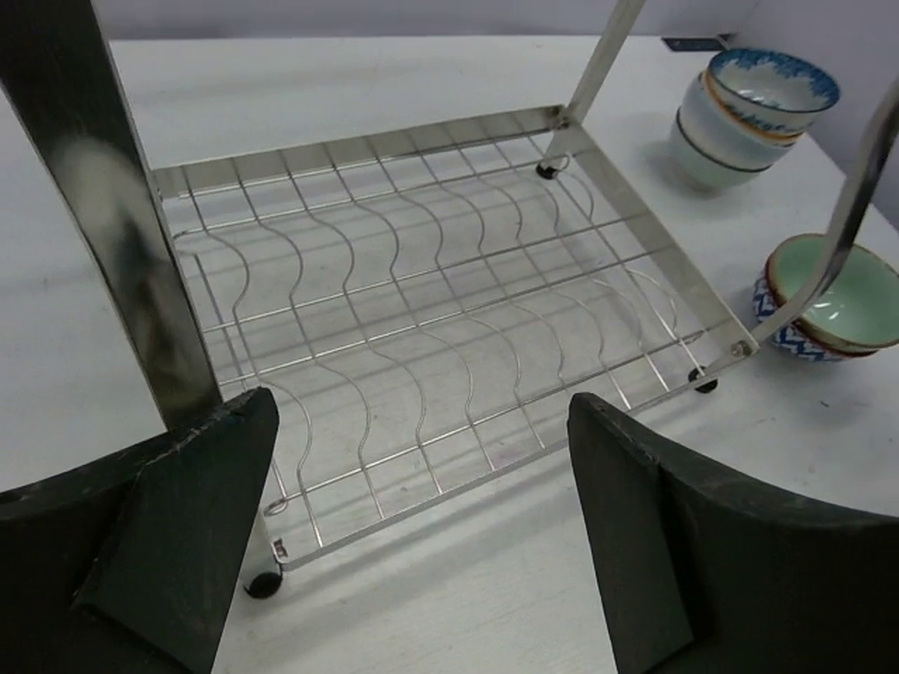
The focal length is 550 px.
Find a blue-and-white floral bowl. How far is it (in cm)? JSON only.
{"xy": [776, 91], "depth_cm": 55.4}
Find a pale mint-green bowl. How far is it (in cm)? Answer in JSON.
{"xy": [853, 316], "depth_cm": 49.2}
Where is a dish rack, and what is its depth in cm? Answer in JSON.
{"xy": [423, 284], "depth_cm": 46.7}
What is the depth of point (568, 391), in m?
0.44
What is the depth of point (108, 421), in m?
0.36
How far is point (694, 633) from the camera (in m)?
0.07
